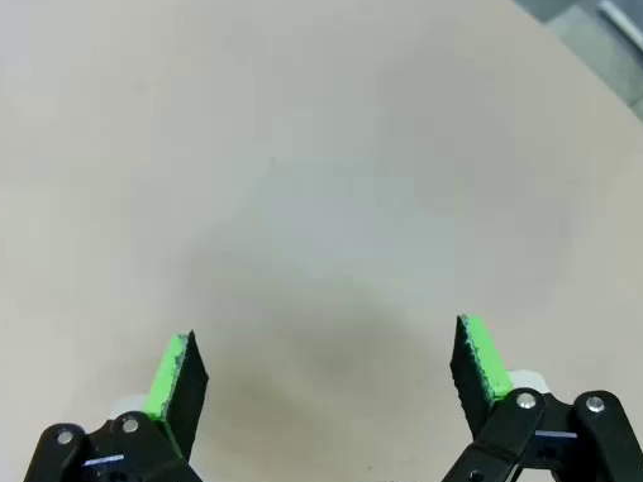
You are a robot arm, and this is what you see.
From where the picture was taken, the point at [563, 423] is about 9.2 cm away.
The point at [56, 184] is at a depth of 23.1 cm.
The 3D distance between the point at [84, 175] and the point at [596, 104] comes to 35.0 cm.
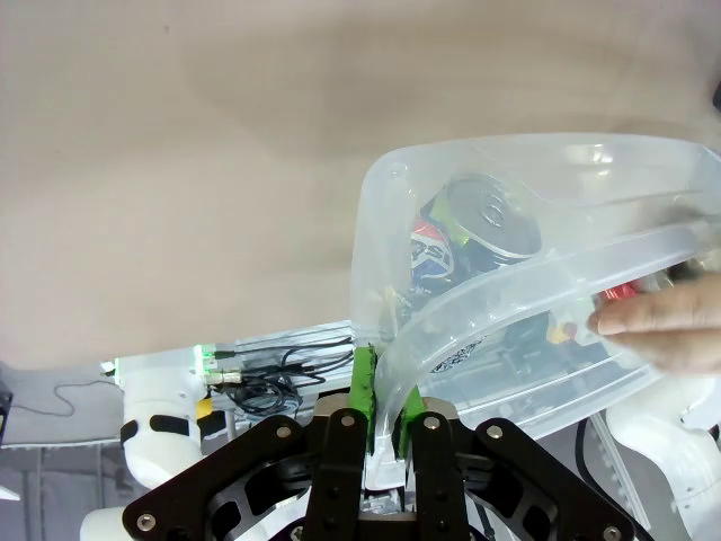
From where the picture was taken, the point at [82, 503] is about 213.5 cm away.
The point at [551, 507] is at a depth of 7.7 cm.
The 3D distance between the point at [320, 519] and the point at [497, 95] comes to 31.3 cm.
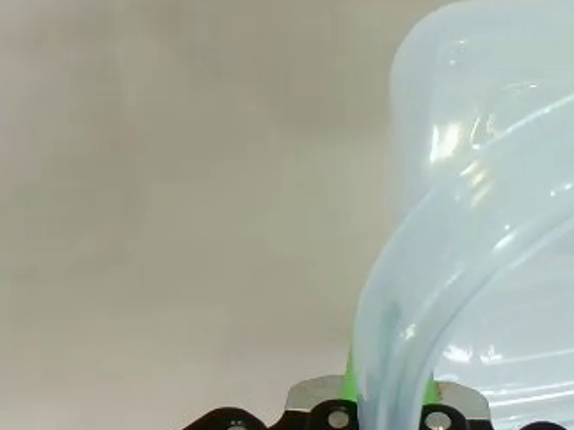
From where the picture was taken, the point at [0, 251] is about 31.5 cm away.
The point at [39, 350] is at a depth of 34.8 cm.
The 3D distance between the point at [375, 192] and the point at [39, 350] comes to 20.9 cm.
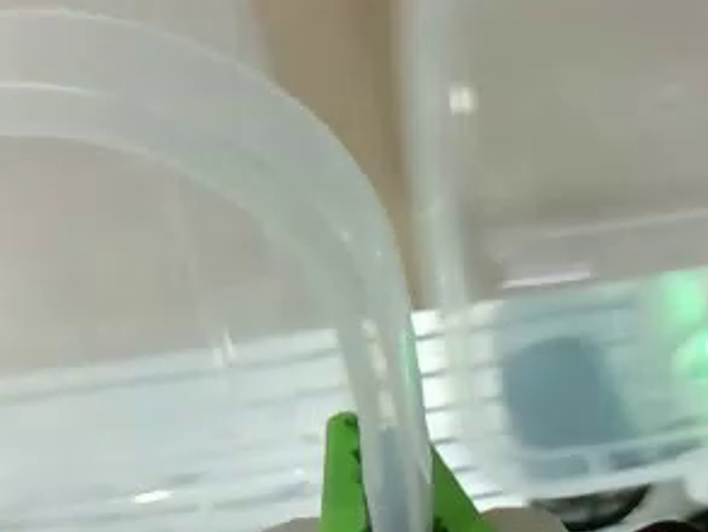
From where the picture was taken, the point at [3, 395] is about 35.3 cm away.
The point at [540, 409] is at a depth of 40.5 cm.
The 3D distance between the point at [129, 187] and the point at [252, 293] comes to 6.5 cm.
